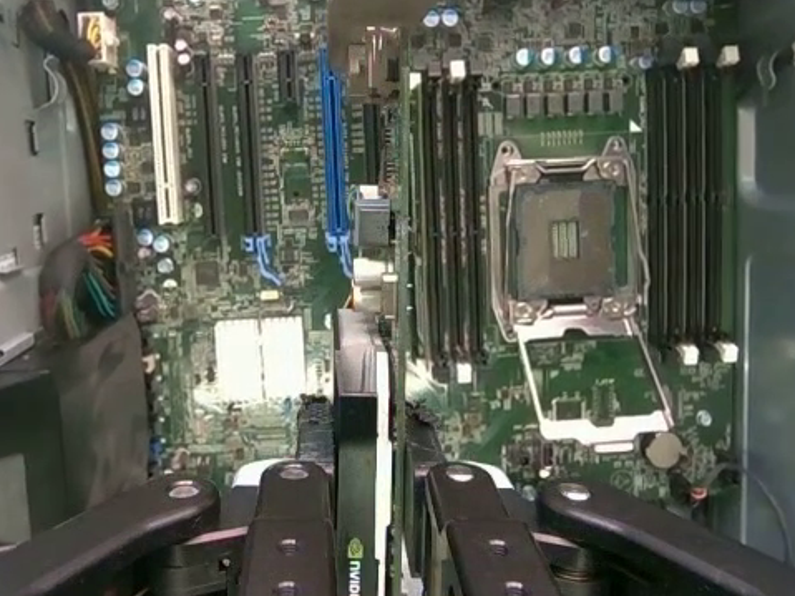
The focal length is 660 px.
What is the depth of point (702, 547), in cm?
8.5
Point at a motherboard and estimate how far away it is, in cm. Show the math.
Location: (551, 150)
Edge pixels: (135, 255), (729, 193)
Size in the image = √((729 − 135)² + (255 − 193)²) = 597 px
Physical size ≈ 30.3 cm
Depth = focal length × physical size / size in the image = 660 × 30.3 / 597 = 33.5 cm
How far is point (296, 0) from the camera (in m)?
0.323
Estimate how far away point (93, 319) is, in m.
0.285
